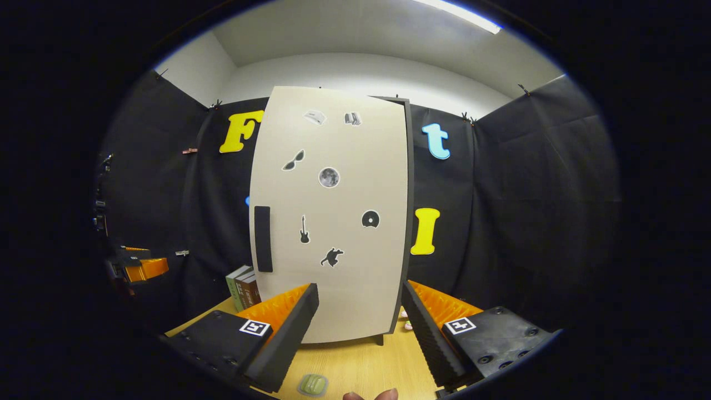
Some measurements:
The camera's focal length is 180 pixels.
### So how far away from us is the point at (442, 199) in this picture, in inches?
roughly 41.3 inches

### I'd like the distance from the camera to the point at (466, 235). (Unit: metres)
roughly 1.081 metres

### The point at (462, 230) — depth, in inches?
roughly 42.4 inches

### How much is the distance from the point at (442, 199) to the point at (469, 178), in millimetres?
roughly 294 millimetres

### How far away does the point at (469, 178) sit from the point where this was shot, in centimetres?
roughly 105.1 centimetres

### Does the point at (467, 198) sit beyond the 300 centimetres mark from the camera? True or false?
false

